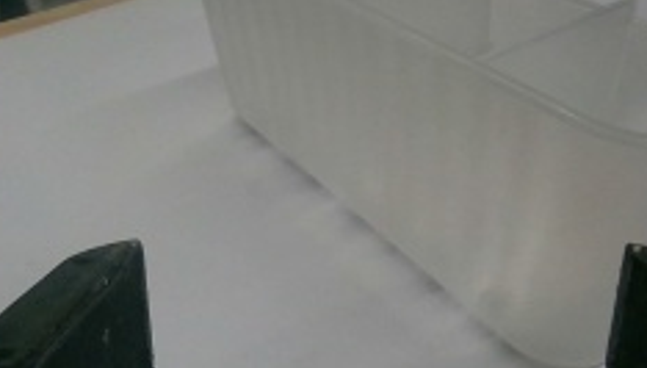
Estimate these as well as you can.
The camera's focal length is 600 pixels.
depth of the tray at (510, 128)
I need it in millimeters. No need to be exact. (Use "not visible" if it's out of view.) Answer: 152
